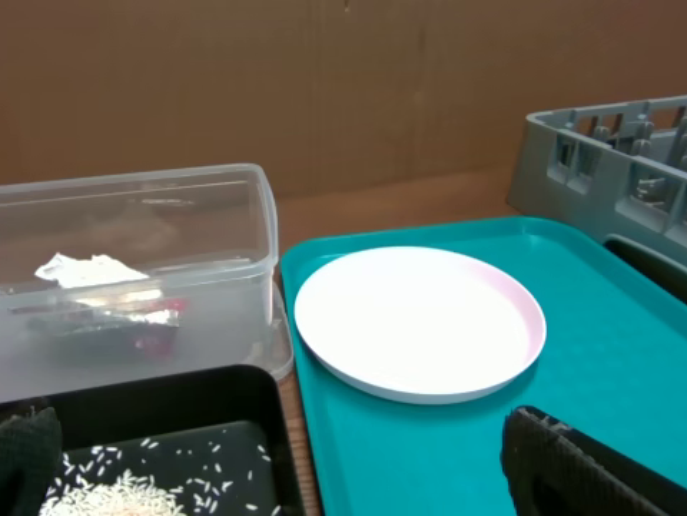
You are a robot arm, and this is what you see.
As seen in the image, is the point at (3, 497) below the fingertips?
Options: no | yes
yes
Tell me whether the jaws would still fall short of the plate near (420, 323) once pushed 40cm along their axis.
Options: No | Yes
No
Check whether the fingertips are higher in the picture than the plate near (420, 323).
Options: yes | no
no
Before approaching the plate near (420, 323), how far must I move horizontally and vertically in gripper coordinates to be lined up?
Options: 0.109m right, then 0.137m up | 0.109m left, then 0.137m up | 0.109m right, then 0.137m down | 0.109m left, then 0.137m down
0.109m right, then 0.137m down
